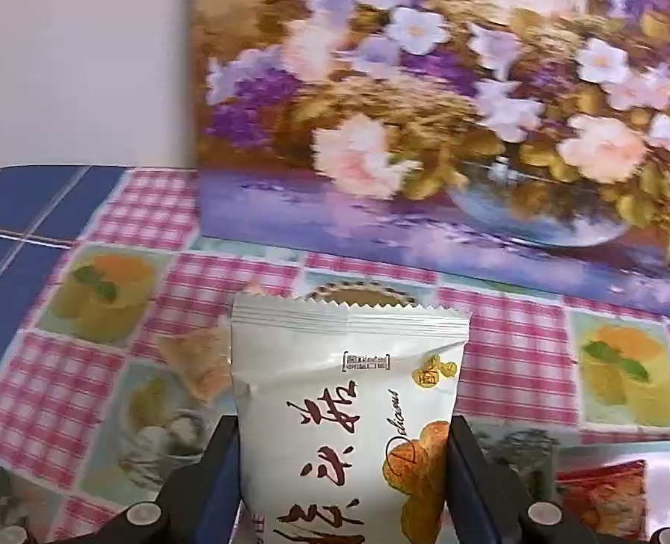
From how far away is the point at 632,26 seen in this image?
0.863ft

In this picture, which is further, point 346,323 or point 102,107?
point 102,107

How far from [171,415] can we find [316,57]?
0.977ft

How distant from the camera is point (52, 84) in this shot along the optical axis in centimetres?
48.5

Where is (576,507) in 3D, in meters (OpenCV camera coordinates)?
(0.156, 0.148, 0.236)

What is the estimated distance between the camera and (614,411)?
1.020 ft

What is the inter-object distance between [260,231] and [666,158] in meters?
0.38

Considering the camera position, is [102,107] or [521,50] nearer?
[521,50]

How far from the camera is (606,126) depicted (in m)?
0.31

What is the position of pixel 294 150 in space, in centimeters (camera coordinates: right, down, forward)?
(-3.4, -10.4, 38.1)

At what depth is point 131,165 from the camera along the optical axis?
54.2 centimetres

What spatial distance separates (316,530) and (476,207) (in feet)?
1.07

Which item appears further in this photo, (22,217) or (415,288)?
(22,217)

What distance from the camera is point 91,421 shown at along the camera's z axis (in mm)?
308

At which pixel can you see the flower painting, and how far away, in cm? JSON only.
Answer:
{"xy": [490, 58], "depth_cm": 30.9}

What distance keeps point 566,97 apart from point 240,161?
280mm

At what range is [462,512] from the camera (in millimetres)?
85

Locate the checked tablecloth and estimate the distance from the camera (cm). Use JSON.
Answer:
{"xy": [505, 350], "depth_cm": 35.5}

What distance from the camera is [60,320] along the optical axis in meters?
0.37
